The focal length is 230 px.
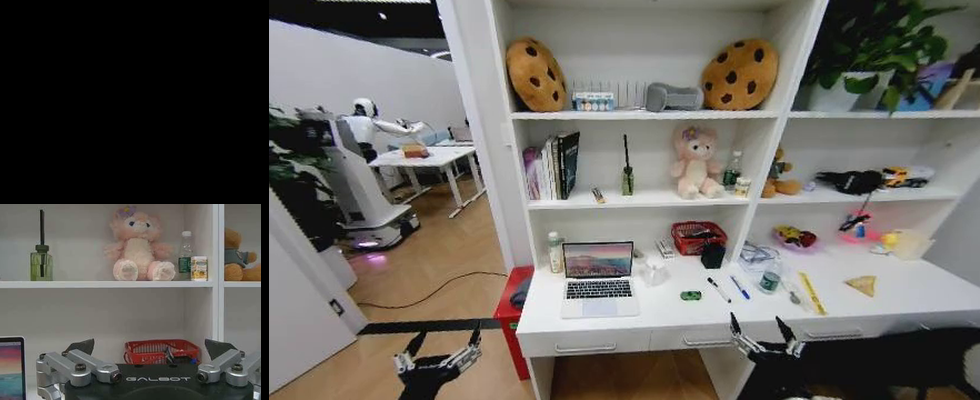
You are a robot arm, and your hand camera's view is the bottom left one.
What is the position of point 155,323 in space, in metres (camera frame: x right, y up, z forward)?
(0.101, -0.084, 0.942)

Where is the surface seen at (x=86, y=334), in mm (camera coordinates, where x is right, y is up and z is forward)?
(-167, -123, 905)

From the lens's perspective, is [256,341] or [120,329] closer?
[120,329]

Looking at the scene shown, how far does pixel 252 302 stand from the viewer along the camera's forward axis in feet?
3.280

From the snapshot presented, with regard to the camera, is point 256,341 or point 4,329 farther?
point 256,341

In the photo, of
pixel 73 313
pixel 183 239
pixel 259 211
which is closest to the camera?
pixel 183 239

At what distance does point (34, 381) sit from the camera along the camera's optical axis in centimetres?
83.7

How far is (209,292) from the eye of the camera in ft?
2.400

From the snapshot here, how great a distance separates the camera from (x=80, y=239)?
87.7 cm

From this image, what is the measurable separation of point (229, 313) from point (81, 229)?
2.285ft

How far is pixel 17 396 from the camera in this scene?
0.572 m

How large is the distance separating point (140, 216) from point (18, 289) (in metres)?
0.510

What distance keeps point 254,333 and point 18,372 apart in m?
0.920

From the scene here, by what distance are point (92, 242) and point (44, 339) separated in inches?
15.96

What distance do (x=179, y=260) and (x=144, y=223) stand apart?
0.182 meters

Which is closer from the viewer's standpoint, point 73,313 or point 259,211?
point 73,313

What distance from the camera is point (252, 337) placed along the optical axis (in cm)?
101.3

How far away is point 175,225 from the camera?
92.2 cm

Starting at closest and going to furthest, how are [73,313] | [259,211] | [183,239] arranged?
[183,239]
[73,313]
[259,211]

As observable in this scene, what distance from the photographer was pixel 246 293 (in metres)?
0.989

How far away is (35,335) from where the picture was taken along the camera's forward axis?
0.878 meters

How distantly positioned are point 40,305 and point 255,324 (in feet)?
2.923

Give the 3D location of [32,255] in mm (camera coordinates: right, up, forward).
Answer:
(-295, 142, 708)
